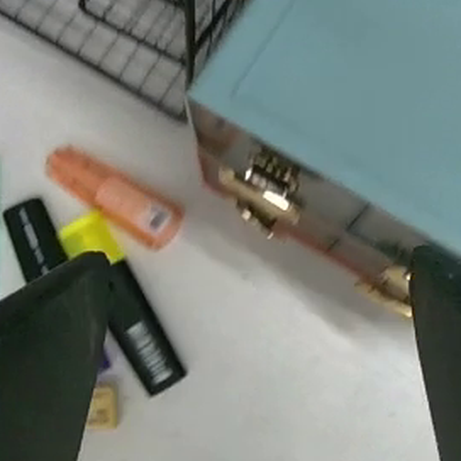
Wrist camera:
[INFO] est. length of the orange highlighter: 85 millimetres
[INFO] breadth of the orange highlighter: 24 millimetres
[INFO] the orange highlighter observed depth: 375 millimetres
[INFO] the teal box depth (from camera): 267 millimetres
